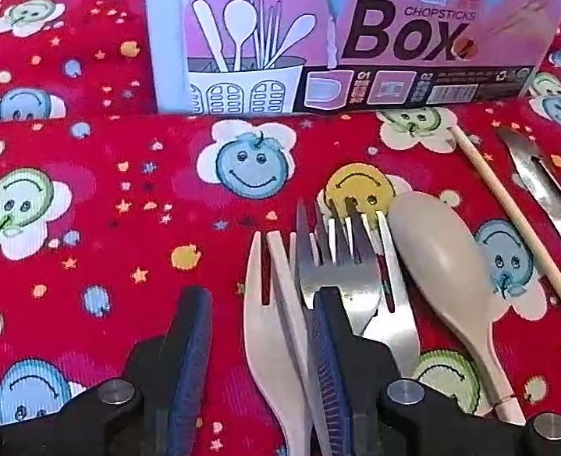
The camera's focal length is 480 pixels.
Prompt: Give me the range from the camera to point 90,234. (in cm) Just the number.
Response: 15.1

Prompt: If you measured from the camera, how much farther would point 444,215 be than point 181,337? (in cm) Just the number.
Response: 6.0

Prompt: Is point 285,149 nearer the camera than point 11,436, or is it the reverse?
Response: point 11,436

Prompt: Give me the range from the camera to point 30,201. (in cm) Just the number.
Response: 15.5

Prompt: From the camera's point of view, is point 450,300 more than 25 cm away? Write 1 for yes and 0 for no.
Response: 0

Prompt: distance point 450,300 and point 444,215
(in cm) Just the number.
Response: 3.1

